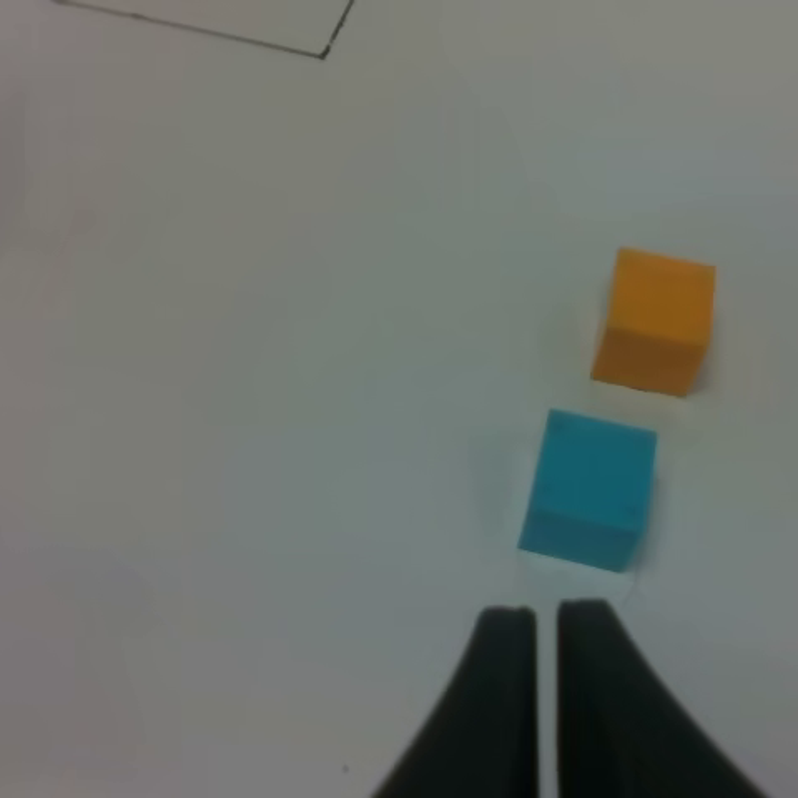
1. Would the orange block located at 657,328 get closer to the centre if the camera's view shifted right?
Yes.
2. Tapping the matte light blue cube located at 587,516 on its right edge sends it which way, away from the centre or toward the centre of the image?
Toward the centre.
